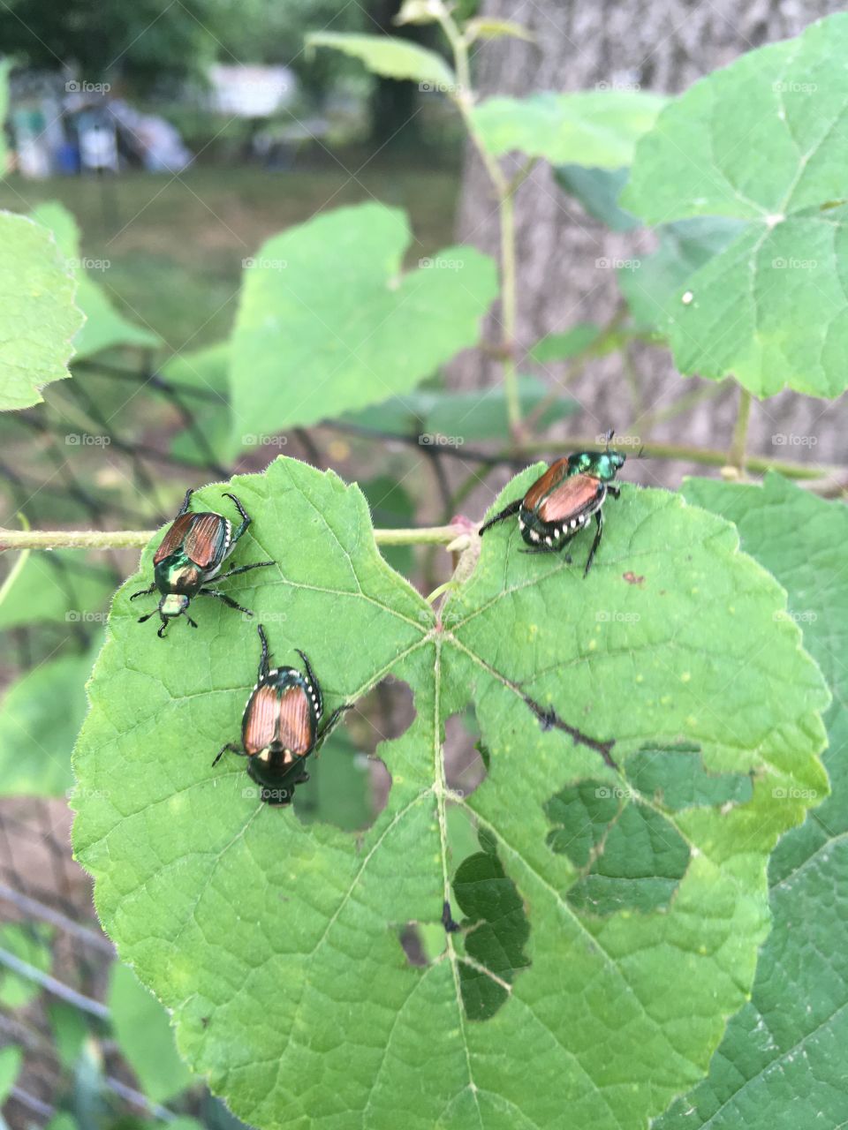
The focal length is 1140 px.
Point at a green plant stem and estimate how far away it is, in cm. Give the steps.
Location: (686, 455)
Endpoints: (521, 444), (843, 471)
Size in the image = √((843 - 521)² + (471 - 444)²) = 323 px
Physical size ≈ 3.9 cm
Depth = focal length × physical size / size in the image = 1140 × 3.9 / 323 = 13.8 cm
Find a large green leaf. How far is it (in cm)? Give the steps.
Location: (346, 319)
Endpoints: (230, 380), (475, 251)
Size in the image = √((475 - 230)² + (380 - 251)²) = 277 px
Physical size ≈ 3.7 cm
Depth = focal length × physical size / size in the image = 1140 × 3.7 / 277 = 15.2 cm
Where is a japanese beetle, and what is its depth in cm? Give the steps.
Location: (281, 727)
Endpoints: (269, 802), (297, 649)
Size in the image = √((297 - 269)² + (802 - 649)²) = 156 px
Physical size ≈ 1.2 cm
Depth = focal length × physical size / size in the image = 1140 × 1.2 / 156 = 8.8 cm
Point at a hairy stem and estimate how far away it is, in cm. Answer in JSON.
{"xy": [739, 433], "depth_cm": 11.9}
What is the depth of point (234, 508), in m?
0.093
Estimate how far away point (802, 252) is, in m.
0.104
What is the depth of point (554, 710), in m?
0.088
